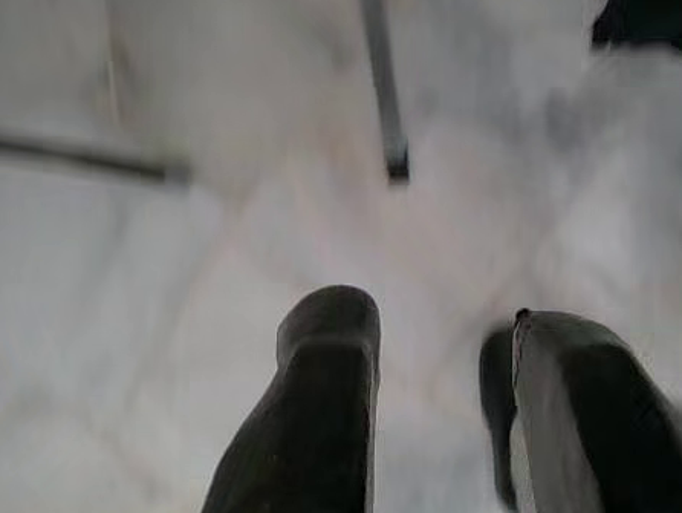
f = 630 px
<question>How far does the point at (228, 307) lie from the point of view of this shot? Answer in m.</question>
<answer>0.671 meters, roughly.</answer>
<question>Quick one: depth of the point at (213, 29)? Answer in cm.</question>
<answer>Estimated at 69.0 centimeters.</answer>
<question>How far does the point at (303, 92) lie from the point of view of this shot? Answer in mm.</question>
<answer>I'd say 664 millimeters.</answer>
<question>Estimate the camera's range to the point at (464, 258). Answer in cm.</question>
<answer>I'd say 63.5 centimeters.</answer>
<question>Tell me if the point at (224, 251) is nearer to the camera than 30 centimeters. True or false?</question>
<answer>false</answer>
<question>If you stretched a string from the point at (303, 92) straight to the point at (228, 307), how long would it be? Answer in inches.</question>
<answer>Approximately 9.4 inches.</answer>
